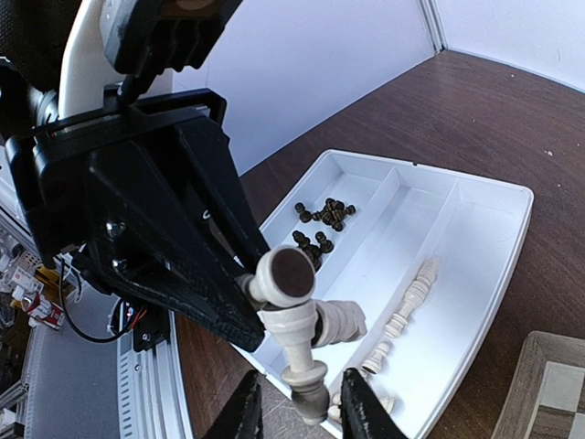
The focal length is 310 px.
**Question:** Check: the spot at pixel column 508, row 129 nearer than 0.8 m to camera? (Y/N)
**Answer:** Y

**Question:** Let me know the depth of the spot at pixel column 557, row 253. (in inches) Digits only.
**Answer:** 8.7

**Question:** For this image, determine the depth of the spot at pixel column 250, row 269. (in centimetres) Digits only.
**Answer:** 10.2

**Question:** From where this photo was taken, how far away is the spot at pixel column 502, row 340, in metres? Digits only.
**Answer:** 0.205

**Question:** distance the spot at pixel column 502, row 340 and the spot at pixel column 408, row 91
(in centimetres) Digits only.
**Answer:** 45.0

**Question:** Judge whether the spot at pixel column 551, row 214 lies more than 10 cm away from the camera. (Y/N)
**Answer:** Y

